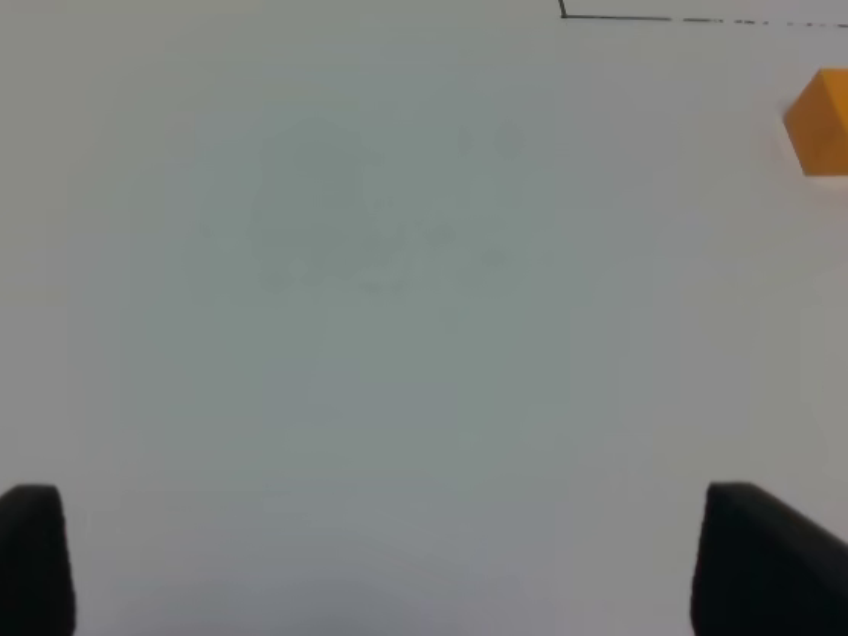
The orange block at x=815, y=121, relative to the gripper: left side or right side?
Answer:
right
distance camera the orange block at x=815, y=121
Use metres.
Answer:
0.491 meters
